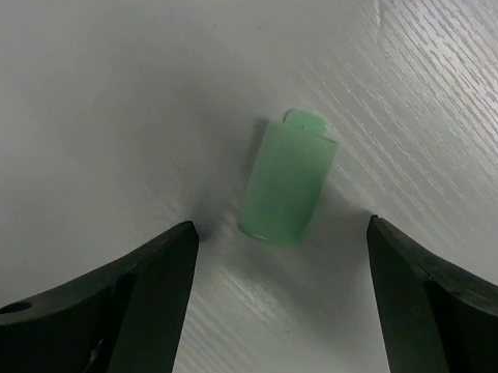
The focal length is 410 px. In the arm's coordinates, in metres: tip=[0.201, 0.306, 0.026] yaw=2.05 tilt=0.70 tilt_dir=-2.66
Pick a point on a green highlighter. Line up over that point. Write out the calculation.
Green highlighter: at (297, 152)
Going straight down, the gripper lands at: (281, 229)
Error right in the image ≈ 0.007 m
Error up in the image ≈ 0.028 m
Image right, in the arm's axes = (cos(yaw), sin(yaw)) = (cos(2.05), sin(2.05)) = (-0.461, 0.887)
Image up, in the arm's axes = (-sin(yaw), cos(yaw)) = (-0.887, -0.461)
Move = error right · image right + error up · image up = 0.007 · (-0.461, 0.887) + 0.028 · (-0.887, -0.461) = (-0.028, -0.007) m
New position = tip + move = (0.201, 0.306) + (-0.028, -0.007) = (0.173, 0.299) m
Length of the move = √((-0.028)² + (-0.007)²) = 0.029 m
Lined up before moving (within 0.02 m)? 0.029 ≥ 0.02, so no
